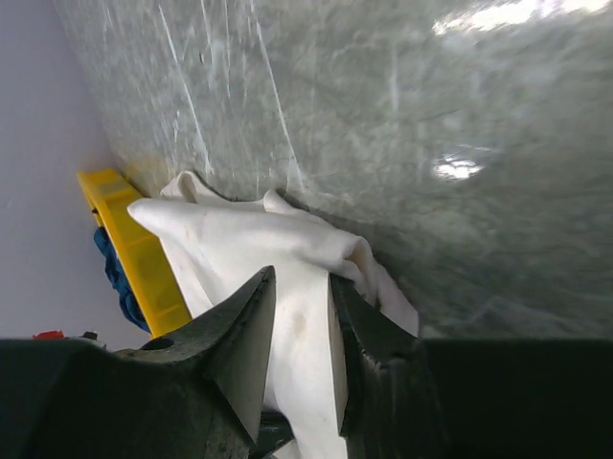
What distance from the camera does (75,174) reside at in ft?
2.150

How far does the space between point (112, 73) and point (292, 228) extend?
0.357 metres

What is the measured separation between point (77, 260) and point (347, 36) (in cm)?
74.8

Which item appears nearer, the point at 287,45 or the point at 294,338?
the point at 287,45

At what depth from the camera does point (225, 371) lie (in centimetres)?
7.0

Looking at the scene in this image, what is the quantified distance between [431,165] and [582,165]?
3.7 centimetres

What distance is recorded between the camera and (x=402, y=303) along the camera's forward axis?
13.5 centimetres

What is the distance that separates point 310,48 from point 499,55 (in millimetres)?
67

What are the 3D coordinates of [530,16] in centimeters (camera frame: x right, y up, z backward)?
(4.2, 4.1, -7.2)

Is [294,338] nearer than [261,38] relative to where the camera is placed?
No

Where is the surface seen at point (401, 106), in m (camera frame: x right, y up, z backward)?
(0.025, 0.034, -0.105)

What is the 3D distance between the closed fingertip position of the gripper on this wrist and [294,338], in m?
0.050

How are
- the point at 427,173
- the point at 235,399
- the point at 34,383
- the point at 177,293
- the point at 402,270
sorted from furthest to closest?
the point at 177,293, the point at 402,270, the point at 427,173, the point at 235,399, the point at 34,383

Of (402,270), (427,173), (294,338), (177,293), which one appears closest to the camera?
(427,173)

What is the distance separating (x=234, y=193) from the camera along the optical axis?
0.237 metres

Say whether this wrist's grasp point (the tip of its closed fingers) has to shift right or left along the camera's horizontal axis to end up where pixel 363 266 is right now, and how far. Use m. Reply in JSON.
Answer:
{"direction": "right", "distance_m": 0.023}

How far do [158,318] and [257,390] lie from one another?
50.3 cm

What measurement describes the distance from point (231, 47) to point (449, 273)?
13.6 cm

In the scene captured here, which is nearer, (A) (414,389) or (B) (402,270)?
(A) (414,389)

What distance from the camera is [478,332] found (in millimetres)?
114

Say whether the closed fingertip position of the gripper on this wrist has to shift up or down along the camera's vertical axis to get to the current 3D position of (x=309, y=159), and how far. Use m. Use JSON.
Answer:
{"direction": "up", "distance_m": 0.046}

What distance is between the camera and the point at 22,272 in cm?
65.0

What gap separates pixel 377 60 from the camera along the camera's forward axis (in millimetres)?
106

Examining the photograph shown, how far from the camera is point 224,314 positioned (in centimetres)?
9.4

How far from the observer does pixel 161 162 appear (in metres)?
0.368

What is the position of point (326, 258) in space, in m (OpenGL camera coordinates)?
(0.004, -0.011, -0.139)

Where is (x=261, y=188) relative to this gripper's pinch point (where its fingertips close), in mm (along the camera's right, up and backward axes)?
(-23, 39, -53)
